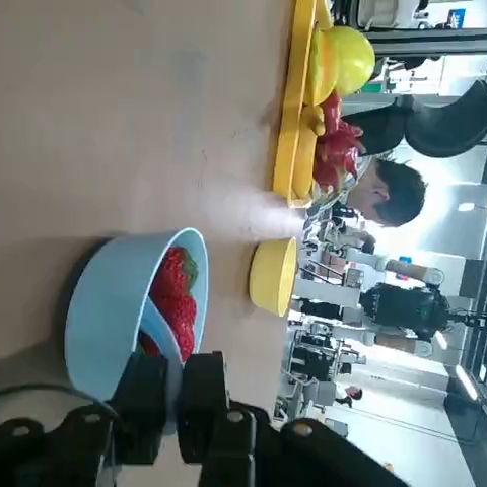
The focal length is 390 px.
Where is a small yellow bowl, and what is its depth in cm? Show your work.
Pixel: (272, 274)
Opposite edges: (267, 310), (277, 240)
Apparent size = √((277 - 267)² + (310 - 240)²) = 71 px
Actual size ≈ 9.9 cm
Depth = focal length · actual size / apparent size = 390 · 9.9 / 71 = 54.4 cm
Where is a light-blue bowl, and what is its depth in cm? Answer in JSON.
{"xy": [110, 298], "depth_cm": 18.5}
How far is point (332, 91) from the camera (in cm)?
61.9
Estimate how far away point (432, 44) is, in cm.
81.0
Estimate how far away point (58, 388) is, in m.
0.216
